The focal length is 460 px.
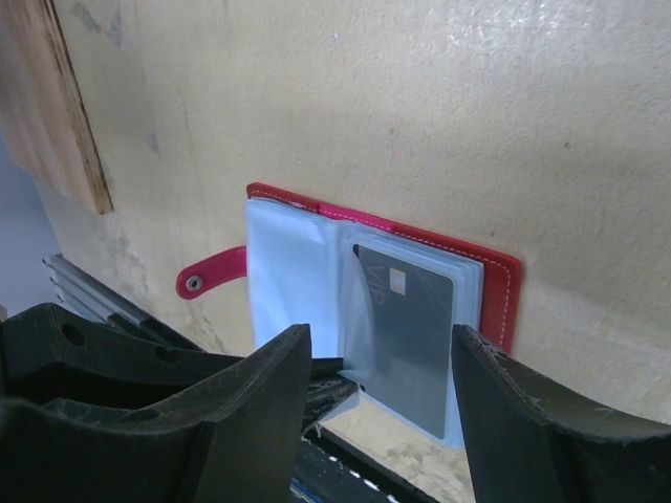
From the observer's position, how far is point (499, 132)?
0.147 metres

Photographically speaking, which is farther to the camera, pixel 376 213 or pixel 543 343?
pixel 376 213

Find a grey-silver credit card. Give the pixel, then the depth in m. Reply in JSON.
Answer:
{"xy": [408, 335], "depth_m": 0.199}

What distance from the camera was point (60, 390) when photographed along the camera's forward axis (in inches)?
5.04

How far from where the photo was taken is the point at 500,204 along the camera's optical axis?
0.514ft

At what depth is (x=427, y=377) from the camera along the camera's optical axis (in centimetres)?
19.9

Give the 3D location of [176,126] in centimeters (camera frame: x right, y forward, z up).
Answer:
(-9.8, 29.6, 7.8)

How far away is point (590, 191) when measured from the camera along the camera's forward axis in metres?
0.133

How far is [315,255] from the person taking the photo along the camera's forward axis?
0.223 meters

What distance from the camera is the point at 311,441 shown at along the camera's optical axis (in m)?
0.327

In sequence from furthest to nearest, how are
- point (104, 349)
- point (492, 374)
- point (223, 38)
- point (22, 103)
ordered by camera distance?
1. point (22, 103)
2. point (223, 38)
3. point (104, 349)
4. point (492, 374)

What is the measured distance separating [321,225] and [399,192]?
0.043 meters

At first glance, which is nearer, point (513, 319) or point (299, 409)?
point (299, 409)

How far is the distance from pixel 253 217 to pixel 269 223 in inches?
0.49

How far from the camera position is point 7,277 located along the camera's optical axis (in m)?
0.639

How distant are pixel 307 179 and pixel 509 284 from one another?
0.363ft

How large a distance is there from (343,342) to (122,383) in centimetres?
11.5

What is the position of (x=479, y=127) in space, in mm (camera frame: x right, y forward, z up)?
(49, 152, 43)
